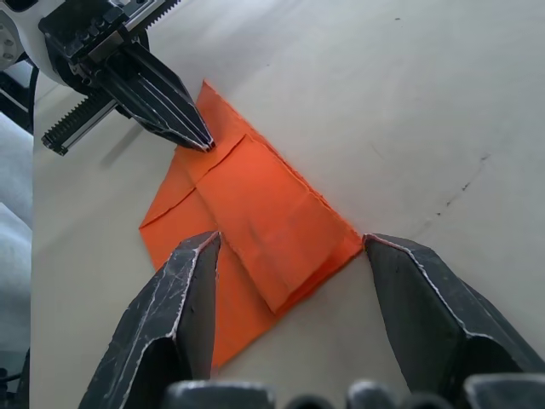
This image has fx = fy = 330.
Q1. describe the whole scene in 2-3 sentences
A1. A folded piece of orange fabric lies on a pale, slightly marked tabletop. Two worn black gripper fingers reach in from the bottom of the view, and another robot gripper comes in from the top left with its tip at the fabric.

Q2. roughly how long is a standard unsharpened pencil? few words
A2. about 19 cm (7.5 in)

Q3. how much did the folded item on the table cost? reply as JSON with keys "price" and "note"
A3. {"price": null, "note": "can't tell the price from a photo"}

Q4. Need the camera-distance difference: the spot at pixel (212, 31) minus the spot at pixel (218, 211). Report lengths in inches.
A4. 4.1 inches

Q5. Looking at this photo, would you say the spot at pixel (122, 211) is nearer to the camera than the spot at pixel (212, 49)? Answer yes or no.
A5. yes

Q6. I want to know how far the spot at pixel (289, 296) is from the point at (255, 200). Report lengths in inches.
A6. 1.7 inches

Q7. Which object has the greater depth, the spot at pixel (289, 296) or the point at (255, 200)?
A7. the point at (255, 200)

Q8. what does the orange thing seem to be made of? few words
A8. woven fabric, maybe cotton

